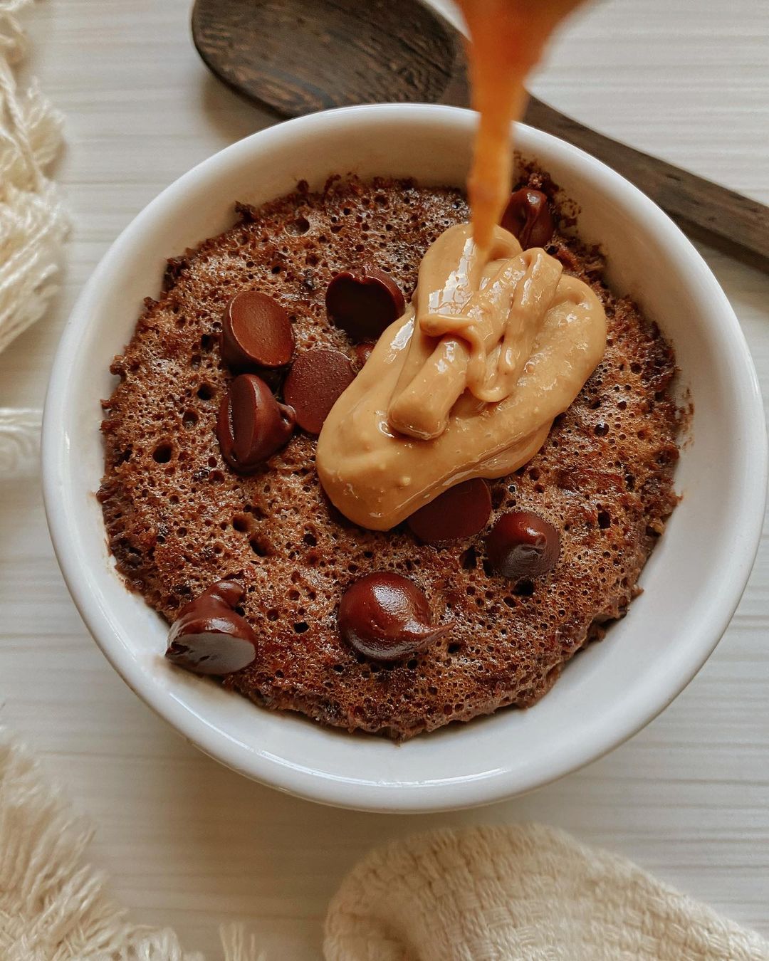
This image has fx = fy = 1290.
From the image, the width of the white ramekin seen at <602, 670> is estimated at 3.8 in.
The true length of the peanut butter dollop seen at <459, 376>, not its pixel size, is 1.7 in.
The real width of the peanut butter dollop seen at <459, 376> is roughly 1.0 in.
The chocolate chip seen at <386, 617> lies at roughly 6.5 in from the camera.
